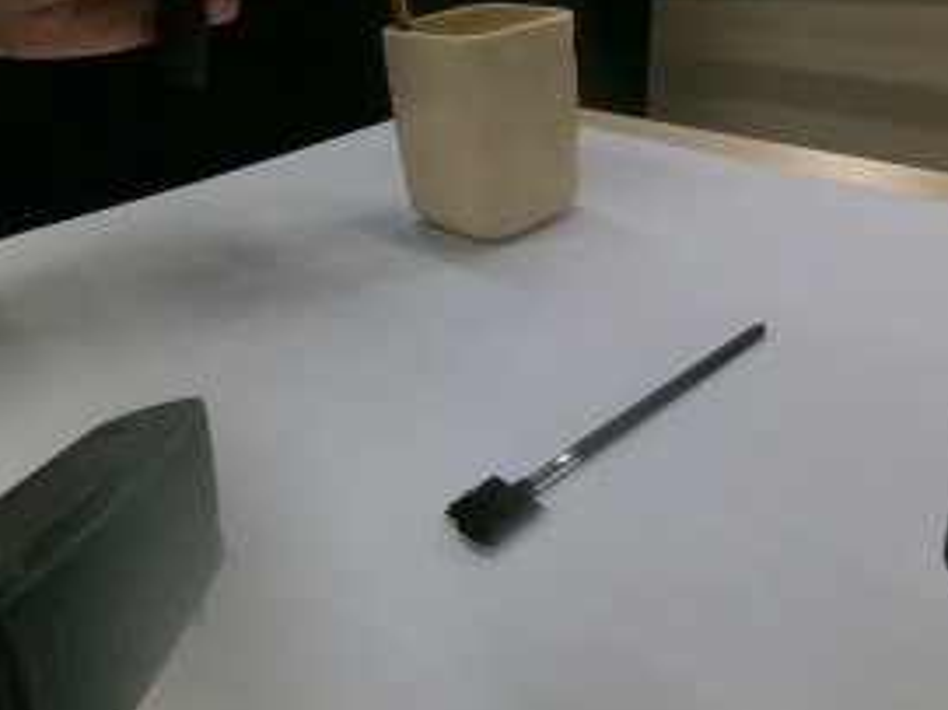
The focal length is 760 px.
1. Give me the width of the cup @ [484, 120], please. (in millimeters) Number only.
98
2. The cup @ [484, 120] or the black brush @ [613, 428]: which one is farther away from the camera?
cup
